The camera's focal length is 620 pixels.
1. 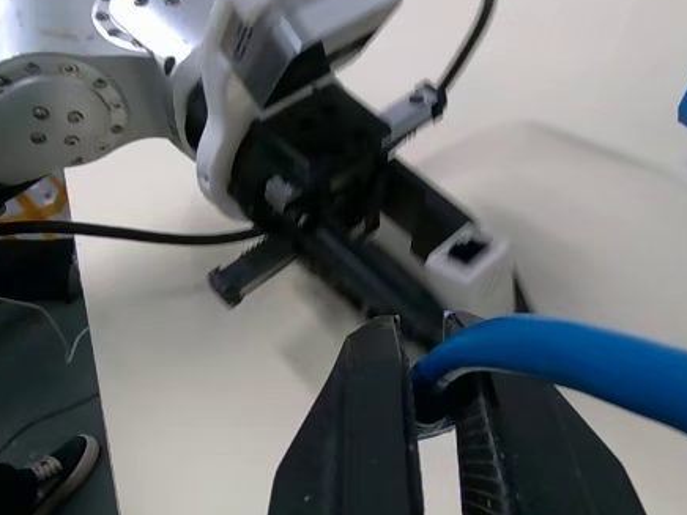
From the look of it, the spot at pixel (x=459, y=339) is 7.4 cm from the camera.
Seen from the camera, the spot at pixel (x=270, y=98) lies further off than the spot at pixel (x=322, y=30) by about 2.8 cm.
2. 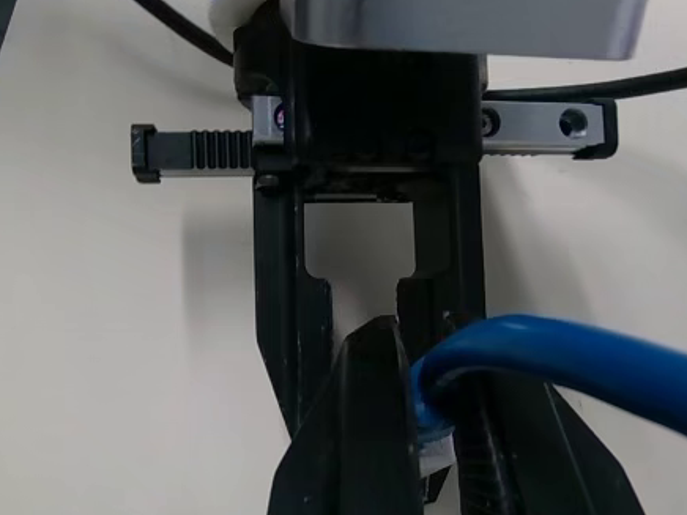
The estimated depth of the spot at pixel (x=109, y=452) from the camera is 13.5 cm.
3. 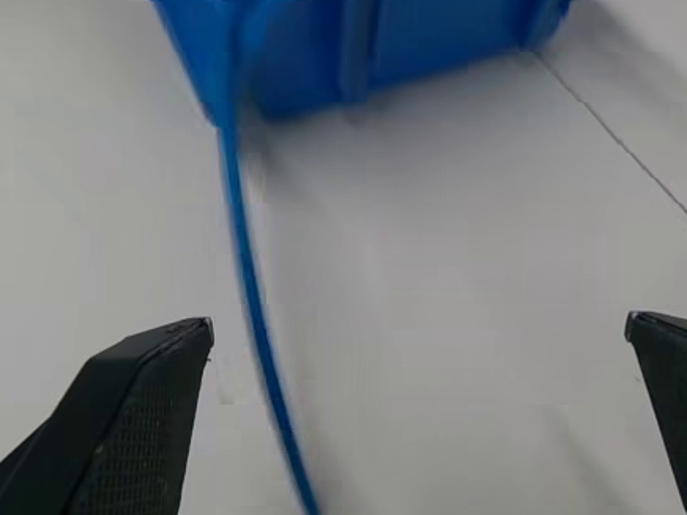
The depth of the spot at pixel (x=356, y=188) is 23.4 cm.
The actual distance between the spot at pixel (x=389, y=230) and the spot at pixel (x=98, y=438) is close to 16.8 cm.
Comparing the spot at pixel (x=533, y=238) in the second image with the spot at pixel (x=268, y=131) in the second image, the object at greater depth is the spot at pixel (x=533, y=238) in the second image.
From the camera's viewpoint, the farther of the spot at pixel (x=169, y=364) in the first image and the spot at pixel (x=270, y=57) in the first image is the spot at pixel (x=169, y=364) in the first image.
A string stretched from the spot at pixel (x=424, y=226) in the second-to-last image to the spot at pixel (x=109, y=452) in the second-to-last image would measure 8.4 cm.
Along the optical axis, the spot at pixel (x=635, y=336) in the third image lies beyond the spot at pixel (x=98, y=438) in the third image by 3.7 cm.
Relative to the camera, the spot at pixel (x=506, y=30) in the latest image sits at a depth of 26.1 cm.
